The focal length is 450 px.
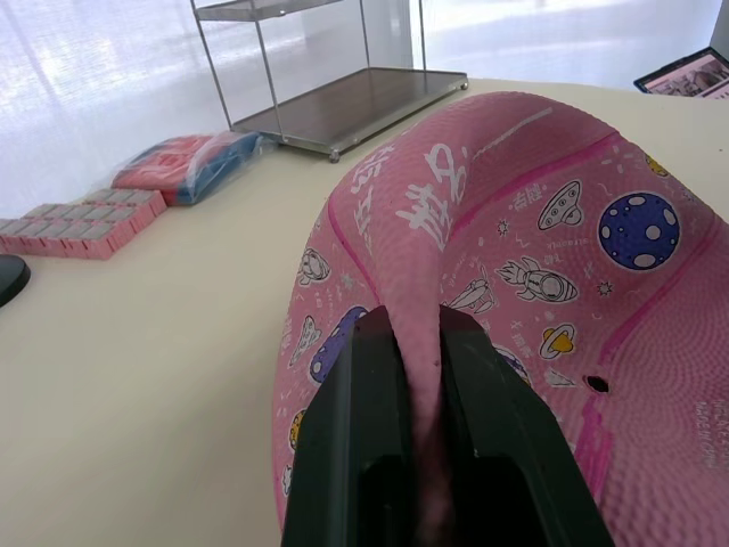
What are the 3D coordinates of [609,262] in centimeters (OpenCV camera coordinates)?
(8.0, -0.1, 14.8)

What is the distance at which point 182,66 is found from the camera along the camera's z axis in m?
0.561

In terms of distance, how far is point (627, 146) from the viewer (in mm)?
139

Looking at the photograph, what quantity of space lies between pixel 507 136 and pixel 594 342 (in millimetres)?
77

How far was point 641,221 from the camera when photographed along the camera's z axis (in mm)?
143

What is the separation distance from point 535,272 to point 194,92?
559 mm

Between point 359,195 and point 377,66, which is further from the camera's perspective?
point 377,66

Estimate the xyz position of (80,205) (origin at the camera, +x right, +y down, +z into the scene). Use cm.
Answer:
(-28.3, -6.0, 44.5)

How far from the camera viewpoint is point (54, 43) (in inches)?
18.28

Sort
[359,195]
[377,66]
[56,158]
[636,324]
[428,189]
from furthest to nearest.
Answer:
[377,66] > [56,158] > [636,324] > [359,195] > [428,189]

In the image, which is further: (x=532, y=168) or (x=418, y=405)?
(x=532, y=168)

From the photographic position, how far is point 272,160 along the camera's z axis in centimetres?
52.3

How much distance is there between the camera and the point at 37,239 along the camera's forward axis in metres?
0.403

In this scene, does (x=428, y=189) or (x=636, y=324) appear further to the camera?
(x=636, y=324)

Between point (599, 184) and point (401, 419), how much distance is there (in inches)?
4.58

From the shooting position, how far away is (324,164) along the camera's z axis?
1.606 ft

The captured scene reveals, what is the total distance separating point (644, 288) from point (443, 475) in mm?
120

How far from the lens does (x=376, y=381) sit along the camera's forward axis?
64mm

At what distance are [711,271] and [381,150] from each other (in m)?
0.114

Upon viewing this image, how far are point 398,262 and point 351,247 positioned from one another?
45 mm

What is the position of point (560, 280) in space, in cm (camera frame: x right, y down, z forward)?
(6.4, 0.5, 15.0)

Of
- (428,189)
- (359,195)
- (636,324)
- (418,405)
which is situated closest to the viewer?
(418,405)

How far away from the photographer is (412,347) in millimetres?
70
